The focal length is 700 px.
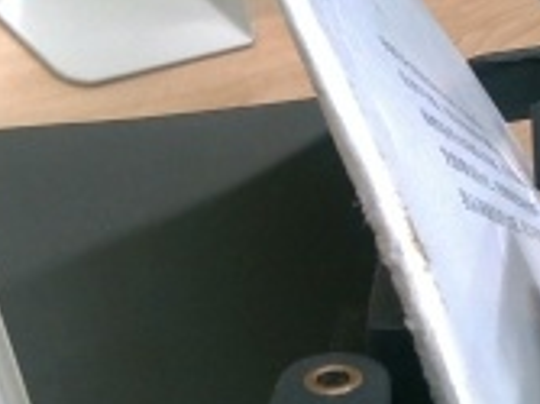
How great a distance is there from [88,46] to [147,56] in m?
0.020

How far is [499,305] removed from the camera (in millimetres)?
88

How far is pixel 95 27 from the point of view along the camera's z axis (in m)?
0.283

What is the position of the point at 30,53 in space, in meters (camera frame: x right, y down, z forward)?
(-0.078, -0.050, 0.265)

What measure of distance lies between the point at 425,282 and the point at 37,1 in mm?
246

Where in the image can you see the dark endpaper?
(140, 244)

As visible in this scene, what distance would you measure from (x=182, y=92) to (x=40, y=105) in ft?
0.165

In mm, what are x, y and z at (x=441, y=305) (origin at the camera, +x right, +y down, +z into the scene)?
(18, 11, 71)

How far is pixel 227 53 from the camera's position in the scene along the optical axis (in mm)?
304

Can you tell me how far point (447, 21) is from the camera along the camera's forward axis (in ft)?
1.311

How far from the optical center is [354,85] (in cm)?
8.4

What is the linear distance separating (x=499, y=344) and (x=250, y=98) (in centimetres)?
21.9

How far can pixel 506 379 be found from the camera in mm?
75

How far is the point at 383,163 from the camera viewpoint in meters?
0.079

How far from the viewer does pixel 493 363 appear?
75 millimetres
